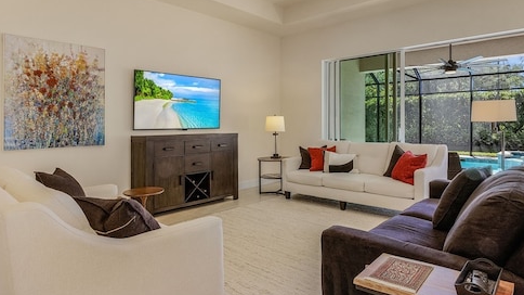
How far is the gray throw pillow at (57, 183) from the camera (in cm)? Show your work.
Edges: (34, 172), (85, 193)
Real span ~ 36.4 cm
Span in pixels = sqrt((85 - 34)**2 + (193 - 172)**2) = 55 px
Focal length ~ 340 px
Depth = focal length * real span / span in pixels = 340 * 36.4 / 55 = 225.0 cm
